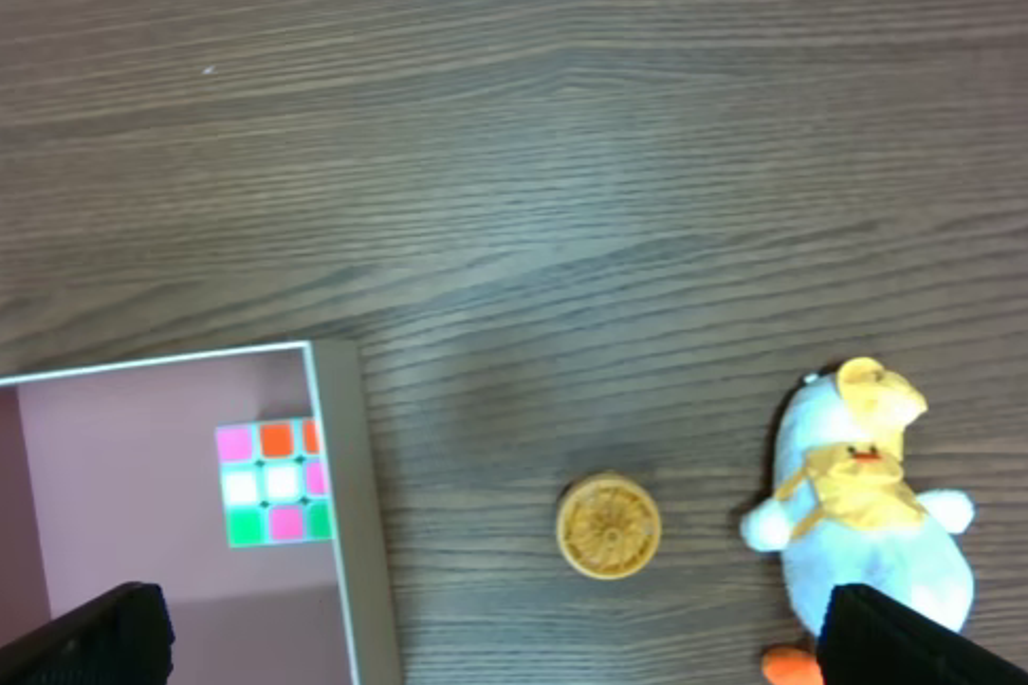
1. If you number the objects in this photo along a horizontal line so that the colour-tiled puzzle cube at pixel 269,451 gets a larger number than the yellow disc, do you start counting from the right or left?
Right
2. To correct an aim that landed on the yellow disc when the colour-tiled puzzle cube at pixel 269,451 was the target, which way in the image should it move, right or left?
Left
